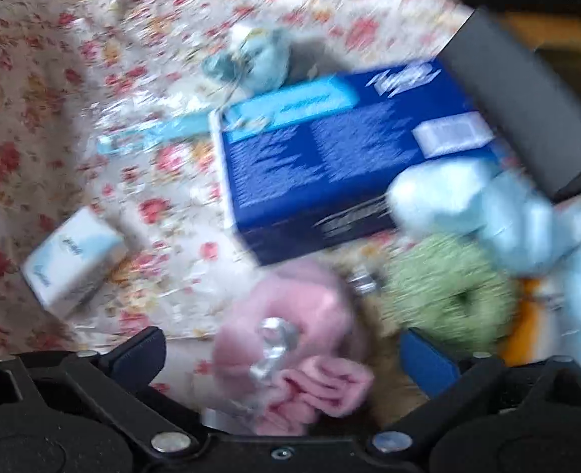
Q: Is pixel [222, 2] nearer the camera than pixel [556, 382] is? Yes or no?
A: no
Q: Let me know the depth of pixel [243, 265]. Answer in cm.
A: 23 cm
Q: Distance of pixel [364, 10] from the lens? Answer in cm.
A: 34 cm
